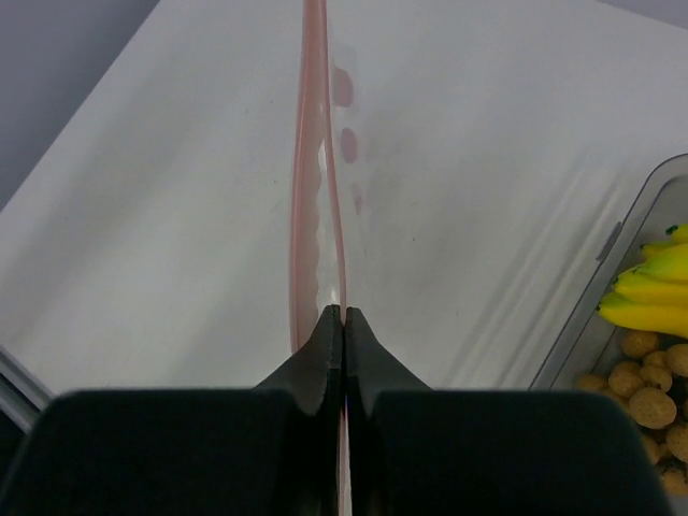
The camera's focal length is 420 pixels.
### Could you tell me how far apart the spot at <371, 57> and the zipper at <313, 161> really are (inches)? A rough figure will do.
About 6 inches

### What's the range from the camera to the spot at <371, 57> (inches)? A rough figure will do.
About 20 inches

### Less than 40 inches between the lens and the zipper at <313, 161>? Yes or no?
Yes

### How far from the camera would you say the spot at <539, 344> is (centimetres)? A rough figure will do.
About 40 centimetres

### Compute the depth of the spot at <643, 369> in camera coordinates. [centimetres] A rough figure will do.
About 33 centimetres

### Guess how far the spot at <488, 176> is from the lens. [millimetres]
About 444 millimetres

